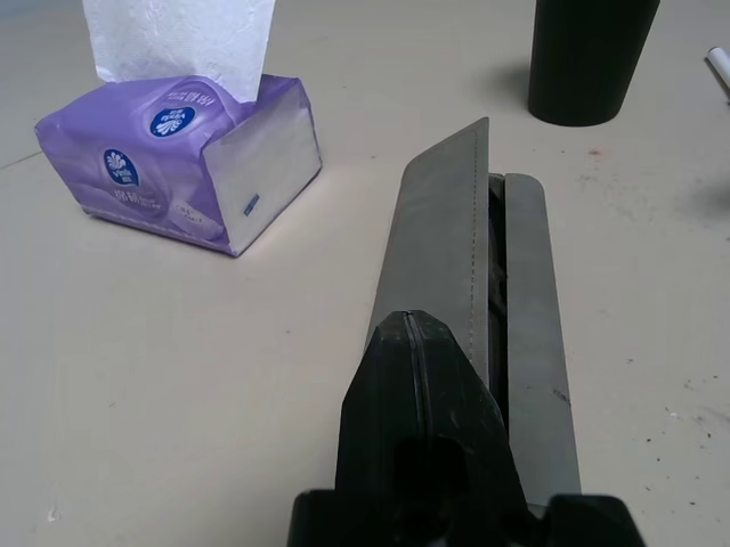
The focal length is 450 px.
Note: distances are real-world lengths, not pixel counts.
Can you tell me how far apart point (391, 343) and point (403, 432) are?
2.2cm

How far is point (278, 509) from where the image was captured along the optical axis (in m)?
0.142

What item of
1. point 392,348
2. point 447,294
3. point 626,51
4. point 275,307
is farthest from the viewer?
point 626,51

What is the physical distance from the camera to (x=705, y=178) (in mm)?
237

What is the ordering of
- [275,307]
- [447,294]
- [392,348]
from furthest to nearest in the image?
[275,307] > [447,294] > [392,348]

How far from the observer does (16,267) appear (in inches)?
9.70

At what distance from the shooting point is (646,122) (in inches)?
11.15

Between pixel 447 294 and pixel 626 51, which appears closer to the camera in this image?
pixel 447 294

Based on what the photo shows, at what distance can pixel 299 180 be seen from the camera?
10.46 inches

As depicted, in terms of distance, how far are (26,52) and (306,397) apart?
0.640 m

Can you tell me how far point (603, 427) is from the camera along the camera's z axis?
0.486 ft

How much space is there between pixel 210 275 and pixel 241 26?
0.122 metres

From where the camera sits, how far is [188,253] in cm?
24.0

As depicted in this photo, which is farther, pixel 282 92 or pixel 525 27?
pixel 525 27

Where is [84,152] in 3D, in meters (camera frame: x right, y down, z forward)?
(-0.144, -0.063, 0.227)

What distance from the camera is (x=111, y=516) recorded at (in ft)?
0.477

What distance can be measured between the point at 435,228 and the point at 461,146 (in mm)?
45

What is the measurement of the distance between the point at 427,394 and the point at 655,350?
0.133 metres

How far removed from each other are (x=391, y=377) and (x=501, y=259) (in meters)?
0.110

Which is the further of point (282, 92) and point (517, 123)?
point (517, 123)

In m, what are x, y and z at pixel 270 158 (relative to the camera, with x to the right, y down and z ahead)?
(-0.051, -0.062, 0.239)

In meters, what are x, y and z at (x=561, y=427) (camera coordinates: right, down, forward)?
(0.056, 0.044, 0.126)

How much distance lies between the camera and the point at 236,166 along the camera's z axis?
0.217 meters
